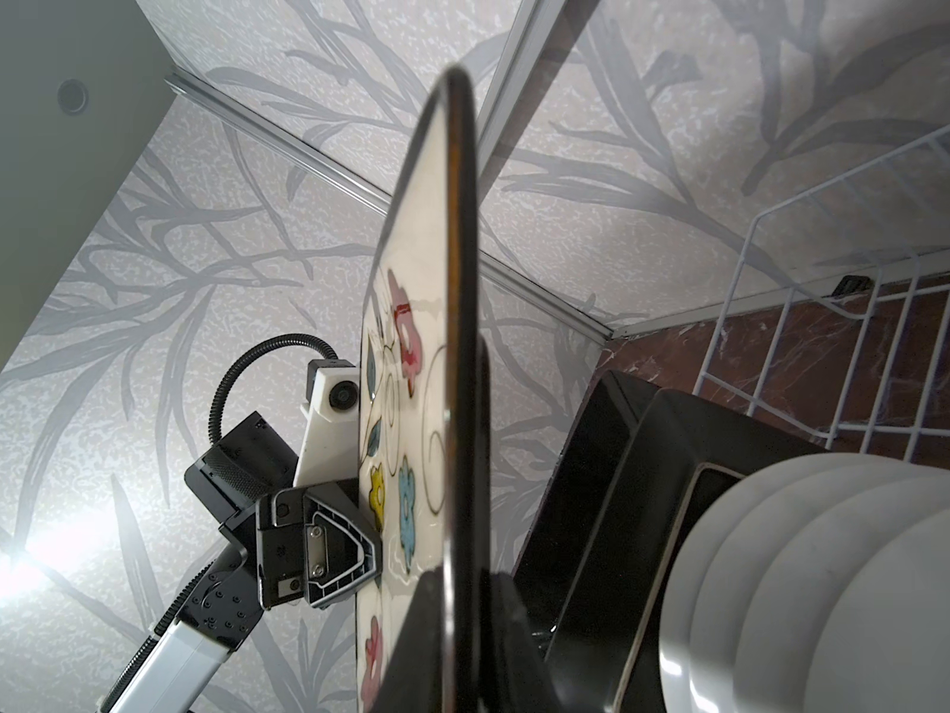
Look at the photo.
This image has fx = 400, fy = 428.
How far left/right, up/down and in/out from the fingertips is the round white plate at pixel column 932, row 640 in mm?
157 to the right, 49 down, 16 forward

